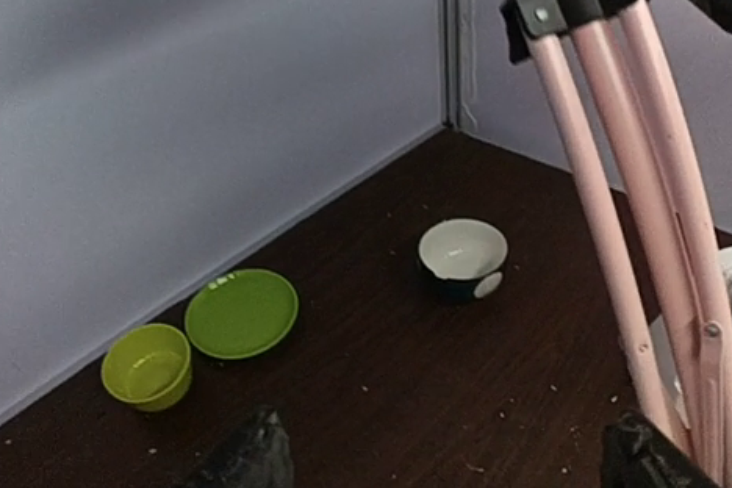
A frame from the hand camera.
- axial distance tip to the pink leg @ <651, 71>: 13.3 centimeters
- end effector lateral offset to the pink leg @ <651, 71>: right 8.2 centimeters
